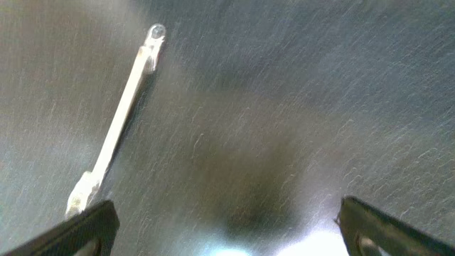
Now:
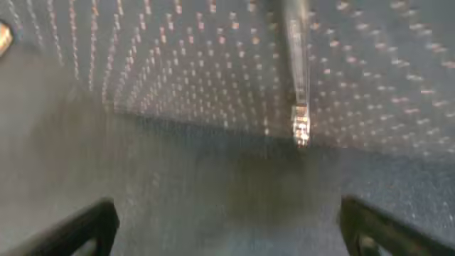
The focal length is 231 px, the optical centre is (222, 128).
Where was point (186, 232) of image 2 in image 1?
[212, 78]
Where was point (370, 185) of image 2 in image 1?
[400, 26]
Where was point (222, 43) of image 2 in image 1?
out of view
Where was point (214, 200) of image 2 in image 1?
[240, 48]
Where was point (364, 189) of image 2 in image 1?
[393, 30]
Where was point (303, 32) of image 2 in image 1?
out of view
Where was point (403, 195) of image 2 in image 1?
[432, 32]
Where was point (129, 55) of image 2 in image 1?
out of view
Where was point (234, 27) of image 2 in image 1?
out of view
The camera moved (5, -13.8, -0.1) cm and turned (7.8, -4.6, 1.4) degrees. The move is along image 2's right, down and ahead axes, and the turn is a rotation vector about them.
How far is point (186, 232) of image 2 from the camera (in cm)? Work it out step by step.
Match in image 1: (212, 78)
Lens distortion: small
With the camera's turn undone = (212, 78) rotated by (-7.8, 4.6, -1.4) degrees = (230, 110)
Disparity in y = 110 - 232 = -122 px
Pixels from centre = 110 - 128 = -18 px
Depth = (focal length × move down - pixels from centre × move ahead) / disparity = (231 × (-13.8) - (-18) × (-0.1)) / (-122) = (-3187.8 - 1.8) / (-122) = -3189.6 / (-122) = 26.1 cm
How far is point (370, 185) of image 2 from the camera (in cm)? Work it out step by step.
Match in image 1: (400, 26)
Lens distortion: small
With the camera's turn undone = (400, 26) rotated by (-7.8, 4.6, -1.4) degrees = (419, 52)
Disparity in y = 52 - 185 = -133 px
Pixels from centre = 52 - 128 = -76 px
Depth = (focal length × move down - pixels from centre × move ahead) / disparity = (231 × (-13.8) - (-76) × (-0.1)) / (-133) = (-3187.8 - 7.6) / (-133) = -3195.4 / (-133) = 24.0 cm
